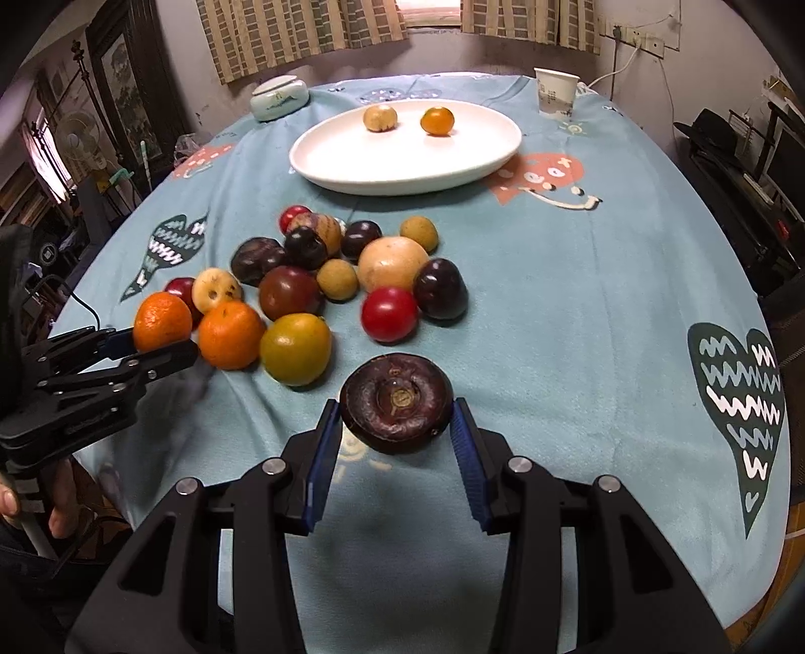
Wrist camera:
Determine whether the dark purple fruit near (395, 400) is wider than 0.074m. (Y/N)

N.

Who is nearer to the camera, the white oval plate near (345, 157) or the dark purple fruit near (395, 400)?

The dark purple fruit.

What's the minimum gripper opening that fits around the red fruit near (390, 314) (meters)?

0.031m.

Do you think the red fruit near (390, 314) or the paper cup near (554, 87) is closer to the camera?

The red fruit.

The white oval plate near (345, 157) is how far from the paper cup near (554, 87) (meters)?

0.334m.

